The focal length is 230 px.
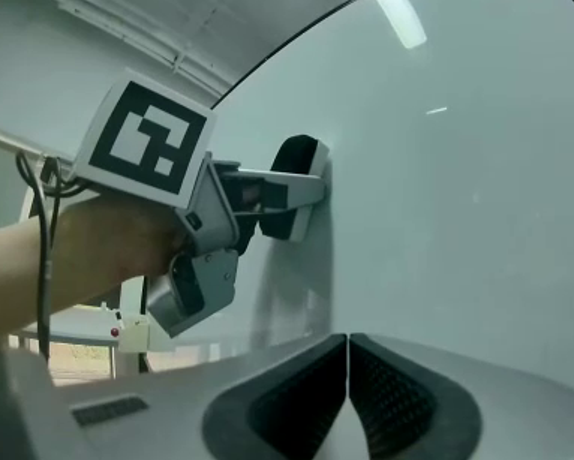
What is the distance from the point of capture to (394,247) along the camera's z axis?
0.545 feet

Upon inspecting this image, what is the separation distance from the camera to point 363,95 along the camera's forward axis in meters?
0.223

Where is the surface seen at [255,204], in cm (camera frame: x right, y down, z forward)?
(-2.5, -2.0, 18.4)

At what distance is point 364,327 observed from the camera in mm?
173

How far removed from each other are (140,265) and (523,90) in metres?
0.331

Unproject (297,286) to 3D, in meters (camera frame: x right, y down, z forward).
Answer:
(0.010, 0.061, 0.240)

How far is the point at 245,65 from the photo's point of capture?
222.5 centimetres

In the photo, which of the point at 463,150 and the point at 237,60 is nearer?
the point at 463,150

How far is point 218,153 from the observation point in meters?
0.513

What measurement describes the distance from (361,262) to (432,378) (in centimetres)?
13.4

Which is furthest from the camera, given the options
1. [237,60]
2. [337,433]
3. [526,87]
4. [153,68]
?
[237,60]

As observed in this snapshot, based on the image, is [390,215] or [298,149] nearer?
[390,215]

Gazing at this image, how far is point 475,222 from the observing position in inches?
4.79

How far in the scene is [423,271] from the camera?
14.5cm

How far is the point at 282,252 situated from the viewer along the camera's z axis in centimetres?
26.7

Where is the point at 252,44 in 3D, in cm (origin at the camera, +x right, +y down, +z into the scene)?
(-46.4, -196.5, 205.3)

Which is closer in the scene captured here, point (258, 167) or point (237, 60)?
point (258, 167)

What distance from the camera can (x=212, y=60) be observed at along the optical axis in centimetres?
164.1

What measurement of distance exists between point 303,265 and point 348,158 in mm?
123

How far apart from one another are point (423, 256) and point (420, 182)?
2.43 inches

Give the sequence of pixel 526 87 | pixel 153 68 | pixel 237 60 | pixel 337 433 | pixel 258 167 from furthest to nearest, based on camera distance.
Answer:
pixel 237 60 → pixel 153 68 → pixel 258 167 → pixel 337 433 → pixel 526 87

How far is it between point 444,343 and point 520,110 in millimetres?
189

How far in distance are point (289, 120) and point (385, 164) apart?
0.190m
